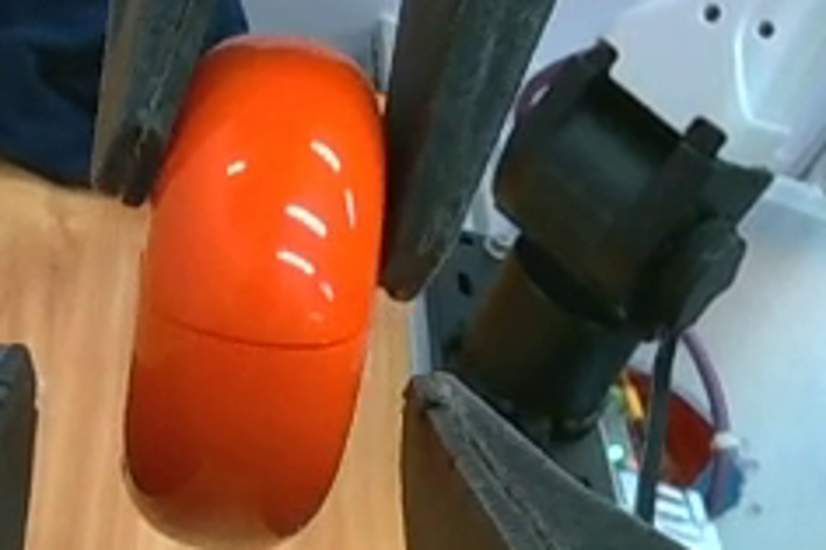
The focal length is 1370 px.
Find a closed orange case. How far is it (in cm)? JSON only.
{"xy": [257, 282], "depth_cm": 10.8}
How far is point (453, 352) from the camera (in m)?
0.564
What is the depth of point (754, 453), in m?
0.600
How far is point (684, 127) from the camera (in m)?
0.463
